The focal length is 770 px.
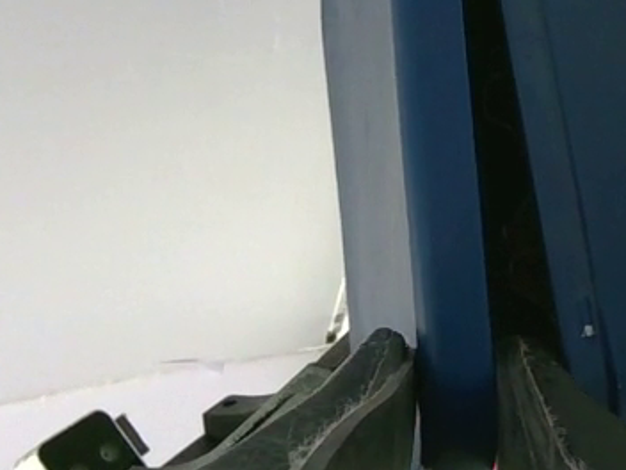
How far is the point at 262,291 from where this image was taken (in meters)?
0.787

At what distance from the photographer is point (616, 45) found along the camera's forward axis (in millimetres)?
141

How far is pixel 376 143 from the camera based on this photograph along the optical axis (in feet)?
0.539

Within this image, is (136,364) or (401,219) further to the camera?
(136,364)

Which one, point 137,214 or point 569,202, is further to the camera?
point 137,214

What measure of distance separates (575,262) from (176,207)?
489 mm

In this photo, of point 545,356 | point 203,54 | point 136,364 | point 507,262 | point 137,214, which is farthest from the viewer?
point 136,364

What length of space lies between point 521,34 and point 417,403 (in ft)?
0.234

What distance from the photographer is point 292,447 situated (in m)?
0.088

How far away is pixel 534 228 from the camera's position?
140 mm

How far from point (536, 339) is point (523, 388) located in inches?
1.32

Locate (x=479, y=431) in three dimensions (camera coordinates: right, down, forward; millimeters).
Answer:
(26, 31, 119)

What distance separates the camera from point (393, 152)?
0.140 m

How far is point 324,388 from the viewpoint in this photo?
0.109m

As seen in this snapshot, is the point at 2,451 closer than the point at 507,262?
No

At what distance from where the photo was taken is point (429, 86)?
130 mm

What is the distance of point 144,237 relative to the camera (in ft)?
2.089

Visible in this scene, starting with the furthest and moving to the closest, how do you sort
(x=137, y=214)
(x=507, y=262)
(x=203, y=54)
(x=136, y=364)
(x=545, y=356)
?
(x=136, y=364)
(x=137, y=214)
(x=203, y=54)
(x=507, y=262)
(x=545, y=356)

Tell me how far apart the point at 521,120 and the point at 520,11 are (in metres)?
0.022

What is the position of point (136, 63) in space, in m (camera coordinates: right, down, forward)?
(-0.091, -0.091, 0.439)

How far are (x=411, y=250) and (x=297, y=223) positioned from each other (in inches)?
20.97

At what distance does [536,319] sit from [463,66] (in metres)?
0.047

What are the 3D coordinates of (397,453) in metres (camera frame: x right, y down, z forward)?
(0.013, 0.034, 0.118)
